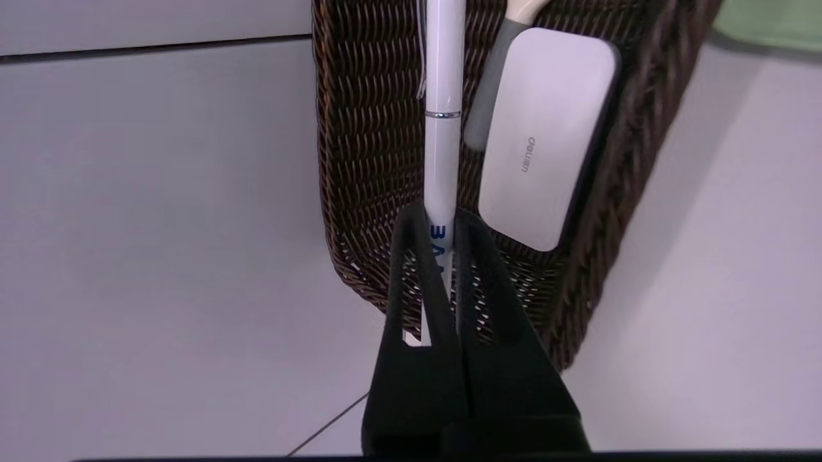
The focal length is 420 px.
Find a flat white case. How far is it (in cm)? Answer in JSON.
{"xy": [546, 140], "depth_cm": 23.2}
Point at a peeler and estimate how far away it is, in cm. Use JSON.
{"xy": [492, 90], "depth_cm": 25.1}
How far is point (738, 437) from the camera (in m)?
0.264
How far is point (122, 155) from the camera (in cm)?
20.2
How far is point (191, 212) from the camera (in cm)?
24.1
